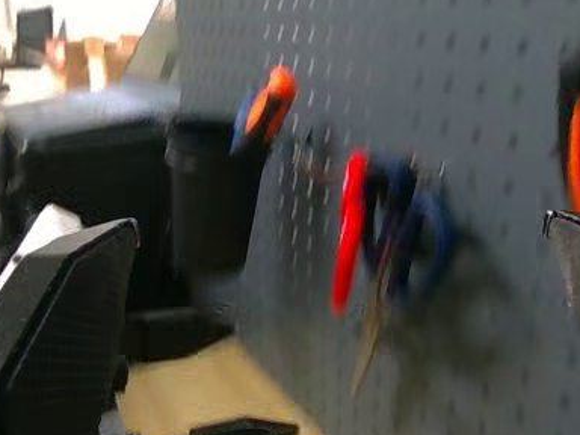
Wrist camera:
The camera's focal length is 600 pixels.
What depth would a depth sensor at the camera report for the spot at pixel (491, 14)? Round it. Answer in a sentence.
From the lens, the spot at pixel (491, 14) is about 11 in away.

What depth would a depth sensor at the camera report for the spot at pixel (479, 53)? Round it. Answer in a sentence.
From the lens, the spot at pixel (479, 53) is about 12 in away.

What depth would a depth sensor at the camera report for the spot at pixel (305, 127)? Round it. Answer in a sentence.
From the lens, the spot at pixel (305, 127) is about 18 in away.

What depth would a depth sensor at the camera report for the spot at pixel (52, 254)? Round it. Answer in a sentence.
From the lens, the spot at pixel (52, 254) is about 3 in away.

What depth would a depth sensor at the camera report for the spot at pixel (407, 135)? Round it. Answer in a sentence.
From the lens, the spot at pixel (407, 135) is about 14 in away.

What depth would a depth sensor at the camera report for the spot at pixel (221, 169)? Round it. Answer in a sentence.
From the lens, the spot at pixel (221, 169) is about 17 in away.

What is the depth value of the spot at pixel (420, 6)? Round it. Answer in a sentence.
From where the picture was taken, the spot at pixel (420, 6) is about 13 in away.

